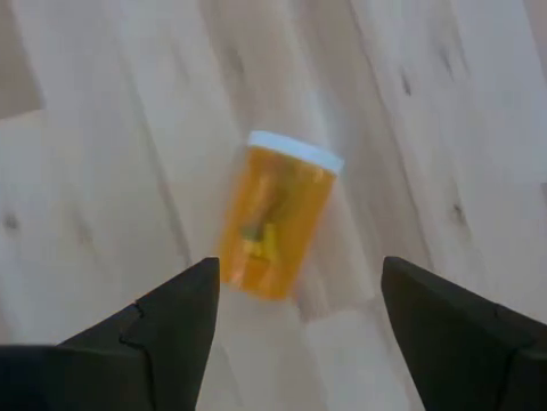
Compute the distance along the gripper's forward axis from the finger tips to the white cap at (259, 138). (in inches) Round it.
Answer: Around 4 inches.
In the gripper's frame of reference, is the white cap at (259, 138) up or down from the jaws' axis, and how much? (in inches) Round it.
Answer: Up: 1 inch.
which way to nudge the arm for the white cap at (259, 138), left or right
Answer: Left.
